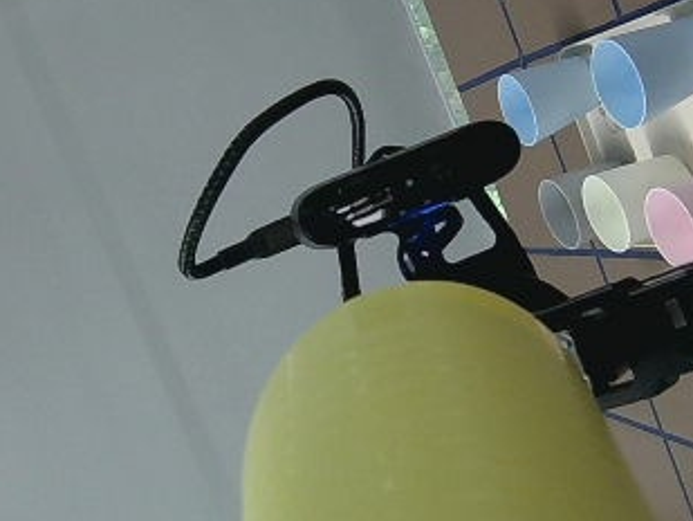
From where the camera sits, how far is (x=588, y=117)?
3.550 feet

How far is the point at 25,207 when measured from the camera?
6.573ft

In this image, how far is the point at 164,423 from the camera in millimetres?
2089

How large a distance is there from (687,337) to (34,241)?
180.2 cm

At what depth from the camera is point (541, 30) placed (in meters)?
1.117

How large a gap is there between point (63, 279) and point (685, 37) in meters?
1.469

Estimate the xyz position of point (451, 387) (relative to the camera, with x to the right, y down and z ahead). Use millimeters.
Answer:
(16, 19, 157)

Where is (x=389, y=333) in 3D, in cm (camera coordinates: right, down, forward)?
(0.7, 1.3, 17.8)

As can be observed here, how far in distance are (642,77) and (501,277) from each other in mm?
463

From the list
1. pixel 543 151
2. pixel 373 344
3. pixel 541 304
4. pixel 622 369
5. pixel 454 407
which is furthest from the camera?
pixel 543 151

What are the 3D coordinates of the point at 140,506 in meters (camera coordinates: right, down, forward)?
(-0.411, 0.491, 2.093)

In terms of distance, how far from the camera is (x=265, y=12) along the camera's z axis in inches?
81.55

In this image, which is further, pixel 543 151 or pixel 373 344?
pixel 543 151

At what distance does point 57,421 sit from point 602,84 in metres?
1.484

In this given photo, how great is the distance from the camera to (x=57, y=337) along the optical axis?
2.034 metres

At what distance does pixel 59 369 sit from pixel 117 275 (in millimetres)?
213

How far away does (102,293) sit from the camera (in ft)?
6.707

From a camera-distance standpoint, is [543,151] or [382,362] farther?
[543,151]

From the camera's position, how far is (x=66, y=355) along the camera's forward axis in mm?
2040

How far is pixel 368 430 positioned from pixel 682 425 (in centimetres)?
110.5

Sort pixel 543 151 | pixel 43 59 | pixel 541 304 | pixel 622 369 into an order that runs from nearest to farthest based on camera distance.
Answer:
pixel 622 369 → pixel 541 304 → pixel 543 151 → pixel 43 59

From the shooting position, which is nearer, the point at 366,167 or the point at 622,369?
the point at 622,369

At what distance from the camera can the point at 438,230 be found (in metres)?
0.401
